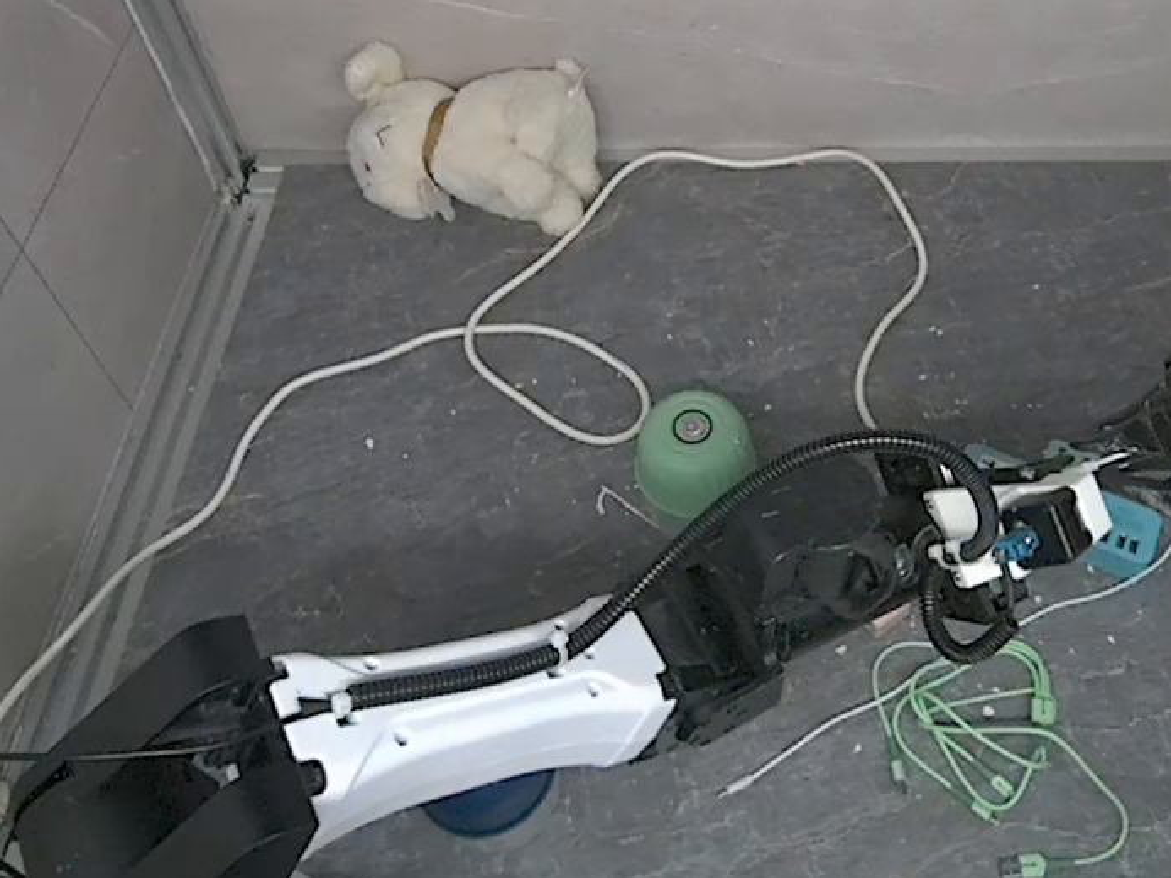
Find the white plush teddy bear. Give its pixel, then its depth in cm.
(516, 140), 111.2 cm
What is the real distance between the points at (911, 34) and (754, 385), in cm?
37.2
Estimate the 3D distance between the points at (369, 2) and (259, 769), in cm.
80.5
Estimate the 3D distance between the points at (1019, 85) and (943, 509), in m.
0.668
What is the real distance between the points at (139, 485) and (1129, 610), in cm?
81.6
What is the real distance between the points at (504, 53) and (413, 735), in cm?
79.8
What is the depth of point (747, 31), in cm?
115.6
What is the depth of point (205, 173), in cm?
124.3
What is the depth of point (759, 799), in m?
0.845
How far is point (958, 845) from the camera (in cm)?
82.8
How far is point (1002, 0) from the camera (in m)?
1.129
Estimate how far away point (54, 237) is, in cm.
96.8
